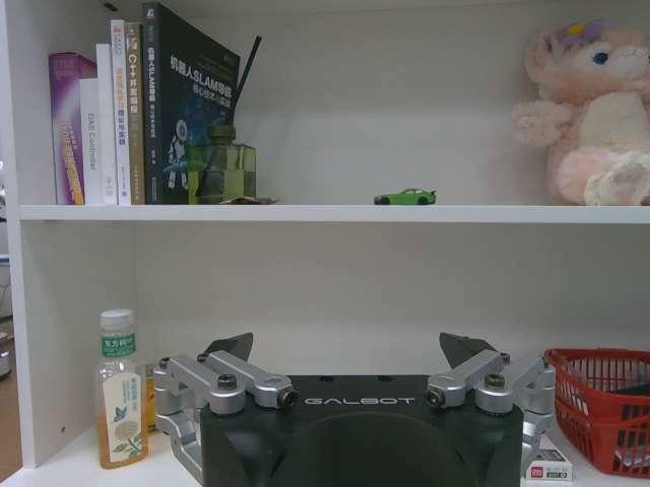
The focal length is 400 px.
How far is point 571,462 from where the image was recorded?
543 mm

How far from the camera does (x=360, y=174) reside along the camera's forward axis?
26.61 inches

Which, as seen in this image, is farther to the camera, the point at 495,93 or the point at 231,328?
the point at 231,328

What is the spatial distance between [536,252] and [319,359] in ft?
1.352

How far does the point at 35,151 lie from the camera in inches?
20.26

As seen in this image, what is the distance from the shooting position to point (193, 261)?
2.378 feet

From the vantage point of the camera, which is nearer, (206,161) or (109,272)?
(206,161)

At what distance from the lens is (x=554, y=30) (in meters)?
0.582

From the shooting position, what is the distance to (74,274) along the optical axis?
0.586 metres

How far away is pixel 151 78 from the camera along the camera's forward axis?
512mm

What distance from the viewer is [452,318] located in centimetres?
68.2

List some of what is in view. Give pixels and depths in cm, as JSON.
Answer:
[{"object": "green toy car", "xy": [404, 197], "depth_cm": 52.7}, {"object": "drink bottle", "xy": [120, 390], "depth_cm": 51.7}]

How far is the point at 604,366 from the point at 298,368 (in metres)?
0.511

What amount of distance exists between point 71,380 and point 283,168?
18.16 inches

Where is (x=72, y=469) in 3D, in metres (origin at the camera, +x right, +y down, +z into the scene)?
(-0.336, 0.292, 0.525)

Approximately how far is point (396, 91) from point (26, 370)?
668mm

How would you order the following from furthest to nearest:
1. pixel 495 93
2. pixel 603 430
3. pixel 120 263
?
pixel 120 263
pixel 495 93
pixel 603 430

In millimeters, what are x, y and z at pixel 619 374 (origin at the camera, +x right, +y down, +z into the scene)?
(474, 204, 643)
